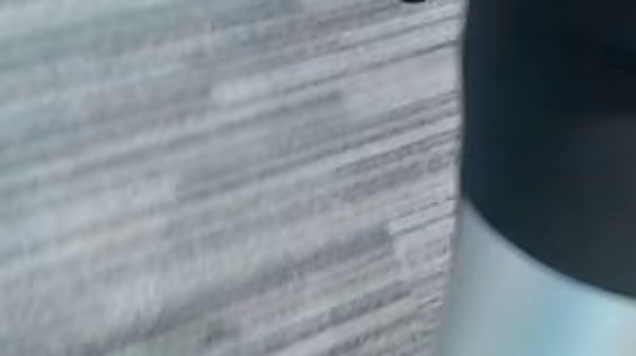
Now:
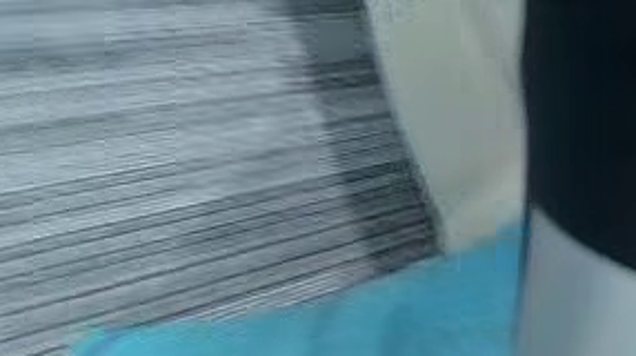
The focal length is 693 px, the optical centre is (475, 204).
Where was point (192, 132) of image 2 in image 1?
hidden
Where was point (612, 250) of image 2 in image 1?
on the gripper
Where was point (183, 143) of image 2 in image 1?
hidden
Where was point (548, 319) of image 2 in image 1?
on the gripper
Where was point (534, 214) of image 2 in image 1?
on the gripper
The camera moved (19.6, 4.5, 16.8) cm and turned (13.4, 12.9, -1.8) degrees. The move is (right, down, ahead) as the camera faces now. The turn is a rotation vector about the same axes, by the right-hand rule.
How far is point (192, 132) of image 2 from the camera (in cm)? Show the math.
Match in image 1: hidden, so can't triangulate
Estimated depth ≈ 63.4 cm
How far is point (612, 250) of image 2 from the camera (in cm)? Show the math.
Match in image 1: it moves with the camera, so can't triangulate
Estimated depth ≈ 6.9 cm
